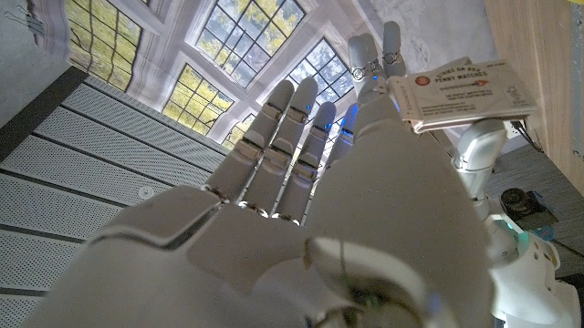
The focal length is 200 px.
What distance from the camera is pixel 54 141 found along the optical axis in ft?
3.40

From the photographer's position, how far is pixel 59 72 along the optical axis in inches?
44.33

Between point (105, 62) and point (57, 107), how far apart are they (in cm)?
80.2

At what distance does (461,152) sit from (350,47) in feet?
0.38

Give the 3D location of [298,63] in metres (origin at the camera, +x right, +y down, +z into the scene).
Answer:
(0.008, -0.281, 0.574)

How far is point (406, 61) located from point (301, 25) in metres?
0.31

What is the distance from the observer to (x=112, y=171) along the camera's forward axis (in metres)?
1.15

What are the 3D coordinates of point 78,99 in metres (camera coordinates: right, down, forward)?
(-1.234, -0.374, 1.157)

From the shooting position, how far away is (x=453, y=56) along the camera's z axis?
1.837ft

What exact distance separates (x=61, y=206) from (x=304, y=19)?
1.34 m

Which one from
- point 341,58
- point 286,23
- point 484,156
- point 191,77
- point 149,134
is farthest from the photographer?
point 149,134

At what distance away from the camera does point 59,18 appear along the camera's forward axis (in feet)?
1.81

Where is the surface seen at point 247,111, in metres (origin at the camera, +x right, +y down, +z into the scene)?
(-0.170, -0.194, 0.719)

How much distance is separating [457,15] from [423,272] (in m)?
0.68

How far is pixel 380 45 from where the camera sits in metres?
0.53

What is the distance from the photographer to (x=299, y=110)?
0.12 meters

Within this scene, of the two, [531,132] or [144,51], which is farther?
[531,132]

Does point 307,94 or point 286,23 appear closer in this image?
point 307,94

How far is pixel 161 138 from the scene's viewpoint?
1.36 m

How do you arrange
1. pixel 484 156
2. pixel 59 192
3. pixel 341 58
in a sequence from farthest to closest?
pixel 59 192 → pixel 341 58 → pixel 484 156

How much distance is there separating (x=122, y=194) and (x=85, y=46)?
786 millimetres

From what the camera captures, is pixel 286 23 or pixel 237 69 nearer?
pixel 286 23

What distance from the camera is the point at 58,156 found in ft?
3.37
